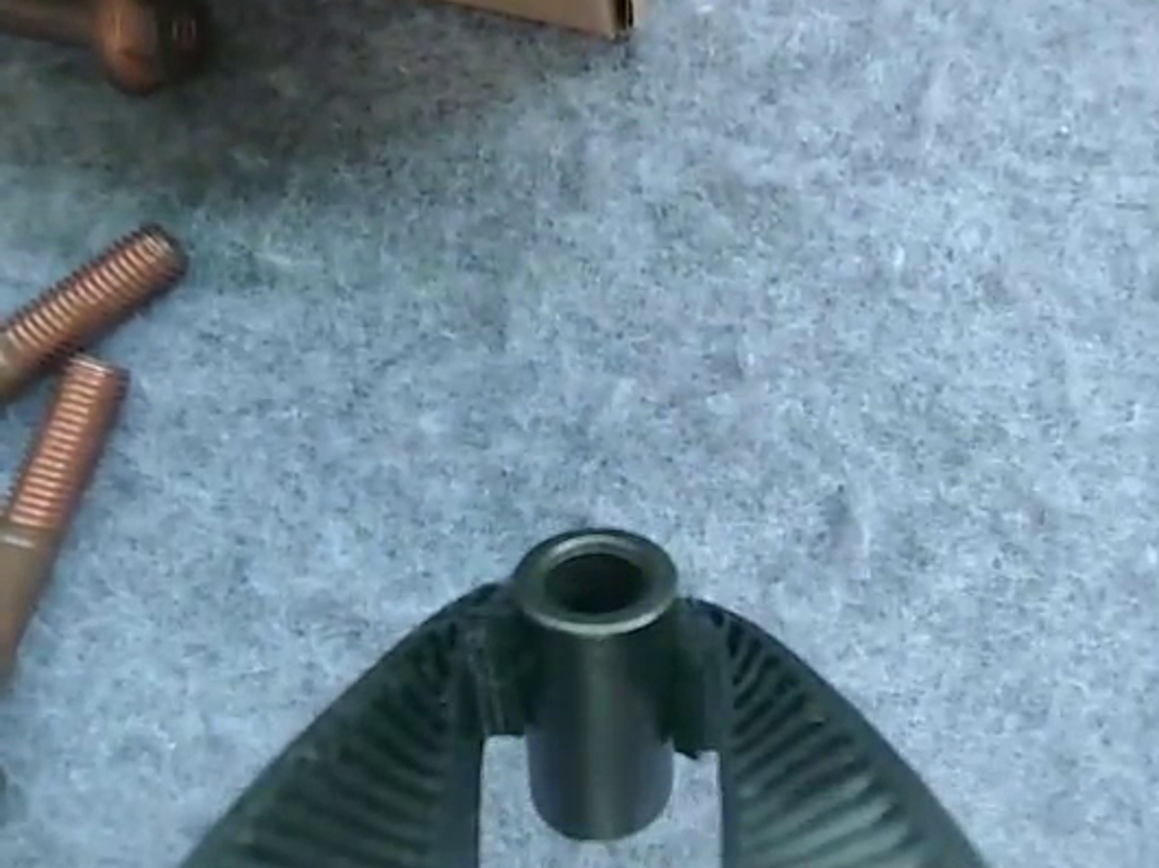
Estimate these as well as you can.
Question: Is the bolt at <134, 14>'s pixel column index in the image higher than the dark cylindrical metal sleeve at <594, 592>'s?
Answer: no

Question: To stack the dark cylindrical metal sleeve at <594, 592> on top of the bolt at <134, 14>, which way across the picture must the dark cylindrical metal sleeve at <594, 592> be moved, right or left?
Answer: left

Question: If this image loads line by line from the bottom up, which of the dark cylindrical metal sleeve at <594, 592> or the bolt at <134, 14> appears on screen first?
Answer: the dark cylindrical metal sleeve

